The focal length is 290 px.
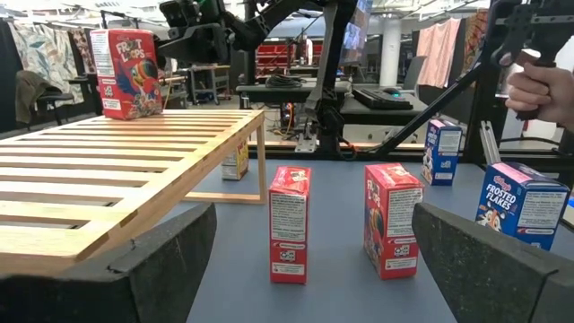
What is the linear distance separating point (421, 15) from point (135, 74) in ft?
18.978

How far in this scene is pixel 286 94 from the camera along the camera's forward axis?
1.154 meters

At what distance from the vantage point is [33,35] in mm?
4680

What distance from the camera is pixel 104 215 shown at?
157 mm

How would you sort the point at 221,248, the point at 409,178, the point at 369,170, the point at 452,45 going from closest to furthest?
the point at 409,178 → the point at 369,170 → the point at 221,248 → the point at 452,45

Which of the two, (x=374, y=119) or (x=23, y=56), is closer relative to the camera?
(x=374, y=119)

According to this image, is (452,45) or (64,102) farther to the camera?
(452,45)

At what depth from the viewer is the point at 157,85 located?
45.6 centimetres

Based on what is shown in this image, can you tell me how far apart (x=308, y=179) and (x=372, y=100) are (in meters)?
0.894

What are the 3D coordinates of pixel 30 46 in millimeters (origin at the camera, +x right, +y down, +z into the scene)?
(-4155, -1888, 4607)

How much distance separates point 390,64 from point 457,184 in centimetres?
491.9

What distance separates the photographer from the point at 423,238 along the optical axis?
9.9 cm

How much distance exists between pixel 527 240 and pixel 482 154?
44.8cm

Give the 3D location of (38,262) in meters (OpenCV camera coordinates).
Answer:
(-0.111, 0.043, 0.127)

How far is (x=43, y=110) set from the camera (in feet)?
13.562

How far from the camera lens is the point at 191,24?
498 mm

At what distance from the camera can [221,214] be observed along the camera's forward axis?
49.5cm

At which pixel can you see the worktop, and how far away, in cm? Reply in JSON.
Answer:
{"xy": [332, 270], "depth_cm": 35.9}
